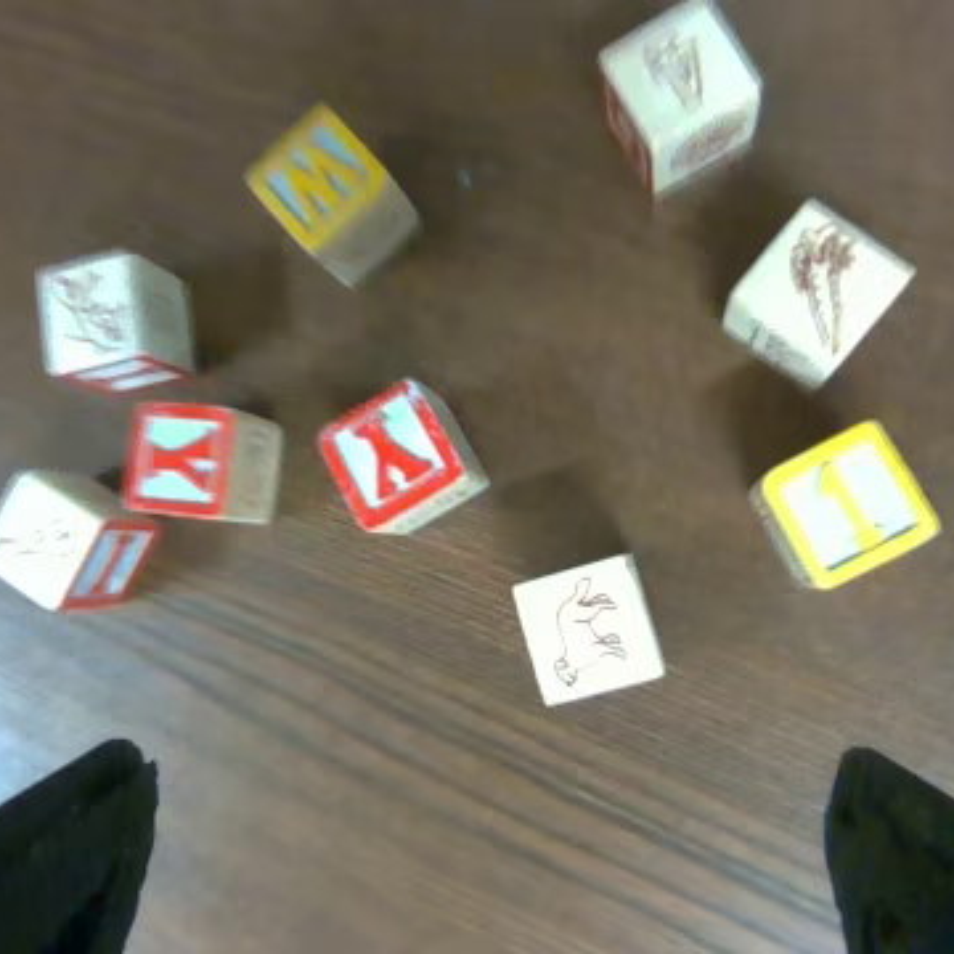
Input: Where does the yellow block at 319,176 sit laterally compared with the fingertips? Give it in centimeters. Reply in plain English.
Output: Looks like 4.6 centimetres left.
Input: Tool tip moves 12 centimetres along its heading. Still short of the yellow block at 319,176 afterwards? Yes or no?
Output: yes
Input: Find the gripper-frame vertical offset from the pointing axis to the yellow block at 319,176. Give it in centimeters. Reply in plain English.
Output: Nudge it 4.8 centimetres up.
